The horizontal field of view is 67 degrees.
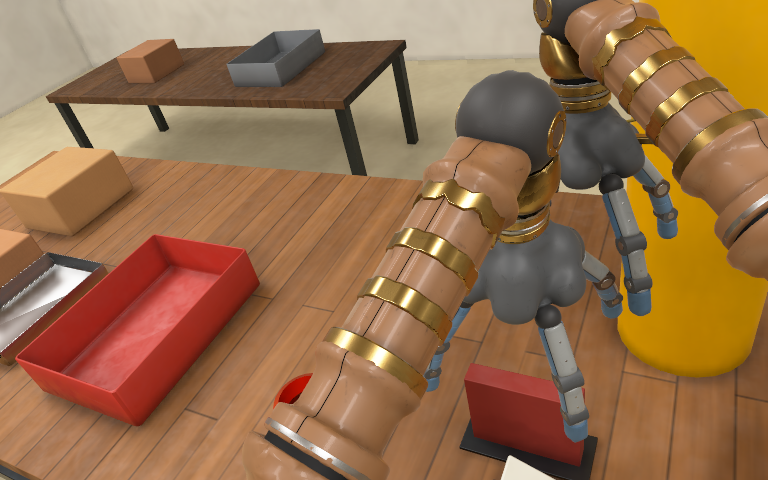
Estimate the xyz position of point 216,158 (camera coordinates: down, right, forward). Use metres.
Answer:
(-0.597, -1.227, 4.217)

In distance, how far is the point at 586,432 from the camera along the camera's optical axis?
54.9cm

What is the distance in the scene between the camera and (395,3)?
15.471ft

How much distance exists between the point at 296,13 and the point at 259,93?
232.1 centimetres

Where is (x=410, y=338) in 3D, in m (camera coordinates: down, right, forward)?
(0.060, 0.016, 0.352)

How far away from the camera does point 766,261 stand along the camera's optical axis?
377mm

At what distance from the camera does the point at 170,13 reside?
580.7cm

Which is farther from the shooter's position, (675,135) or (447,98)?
(447,98)

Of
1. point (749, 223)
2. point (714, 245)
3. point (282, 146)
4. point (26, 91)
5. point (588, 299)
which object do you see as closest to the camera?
point (749, 223)

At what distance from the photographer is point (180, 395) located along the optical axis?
137.4 centimetres

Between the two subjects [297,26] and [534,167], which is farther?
[297,26]

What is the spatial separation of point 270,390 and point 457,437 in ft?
1.483

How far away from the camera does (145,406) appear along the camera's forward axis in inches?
52.11

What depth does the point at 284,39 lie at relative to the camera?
361.1 cm

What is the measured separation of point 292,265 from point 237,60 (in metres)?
2.092

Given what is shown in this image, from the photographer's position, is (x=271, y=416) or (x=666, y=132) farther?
(x=666, y=132)

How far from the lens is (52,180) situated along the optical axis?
206.3cm

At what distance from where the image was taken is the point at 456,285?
37.2 centimetres

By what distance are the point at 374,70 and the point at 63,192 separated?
1.729 metres

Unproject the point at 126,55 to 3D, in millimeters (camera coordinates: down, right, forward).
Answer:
(-1186, -1655, 3701)

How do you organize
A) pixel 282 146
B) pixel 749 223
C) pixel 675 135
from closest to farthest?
pixel 749 223 < pixel 675 135 < pixel 282 146

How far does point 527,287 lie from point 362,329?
0.197 meters

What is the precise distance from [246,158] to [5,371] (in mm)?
2720
